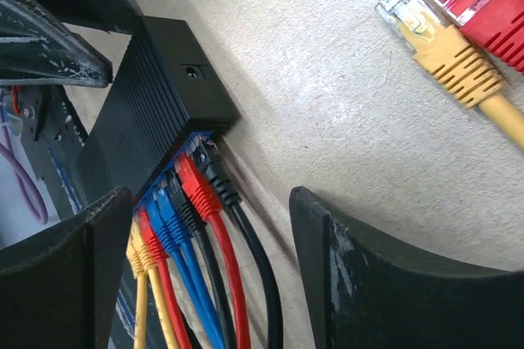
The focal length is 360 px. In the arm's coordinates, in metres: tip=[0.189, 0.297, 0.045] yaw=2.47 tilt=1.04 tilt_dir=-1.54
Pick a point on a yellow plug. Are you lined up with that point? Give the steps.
Yellow plug: pixel (449, 59)
Where the gripper would land if lowered straight down: (242, 210)
Gap right in the picture: about 0.078 m
Gap up in the picture: about 0.057 m
Picture right, in the arm's axes = (cos(yaw), sin(yaw)) = (cos(2.47), sin(2.47)) = (-0.783, 0.622)
Picture up, in the arm's axes = (-sin(yaw), cos(yaw)) = (-0.622, -0.783)
Move = gap right * picture right + gap up * picture up = 0.078 * (-0.783, 0.622) + 0.057 * (-0.622, -0.783) = (-0.097, 0.004) m
Goal = tip + move = (0.189, 0.297) + (-0.097, 0.004) = (0.092, 0.301) m
Length of the move = sqrt((-0.097)^2 + 0.004^2) = 0.097 m
Lined up (within 0.02 m)? 0.097 >= 0.02, so no
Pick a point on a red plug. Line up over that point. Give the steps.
Red plug: pixel (496, 17)
Where the gripper would land if lowered straight down: (242, 210)
Gap right in the picture: about 0.089 m
Gap up in the picture: about 0.065 m
Picture right, in the arm's axes = (cos(yaw), sin(yaw)) = (cos(2.47), sin(2.47)) = (-0.783, 0.622)
Picture up, in the arm's axes = (-sin(yaw), cos(yaw)) = (-0.622, -0.783)
Move = gap right * picture right + gap up * picture up = 0.089 * (-0.783, 0.622) + 0.065 * (-0.622, -0.783) = (-0.110, 0.004) m
Goal = tip + move = (0.189, 0.297) + (-0.110, 0.004) = (0.079, 0.301) m
Length of the move = sqrt((-0.110)^2 + 0.004^2) = 0.110 m
Lined up before the move (within 0.02 m)? 0.110 >= 0.02, so no
